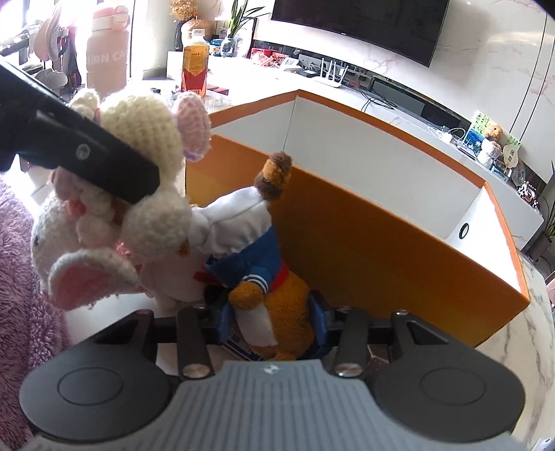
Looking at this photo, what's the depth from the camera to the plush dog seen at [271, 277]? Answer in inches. 4.6
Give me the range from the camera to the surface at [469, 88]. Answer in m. 1.089
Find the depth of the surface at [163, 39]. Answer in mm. 1887
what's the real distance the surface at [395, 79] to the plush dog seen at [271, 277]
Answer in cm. 183.7
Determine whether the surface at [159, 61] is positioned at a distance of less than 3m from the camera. Yep
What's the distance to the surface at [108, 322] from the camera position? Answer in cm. 16.1
